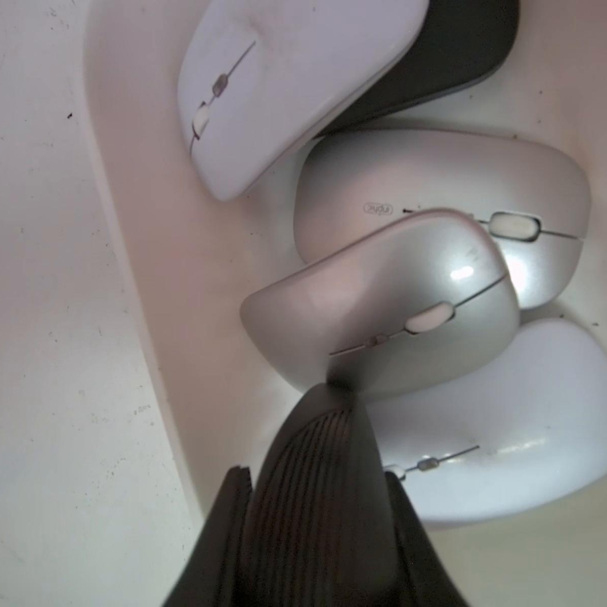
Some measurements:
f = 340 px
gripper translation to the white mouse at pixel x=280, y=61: Left: 1.8 centimeters; up: 10.3 centimeters; forward: 7.2 centimeters
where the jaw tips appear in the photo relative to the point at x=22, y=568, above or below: Above
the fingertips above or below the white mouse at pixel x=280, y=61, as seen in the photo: Below
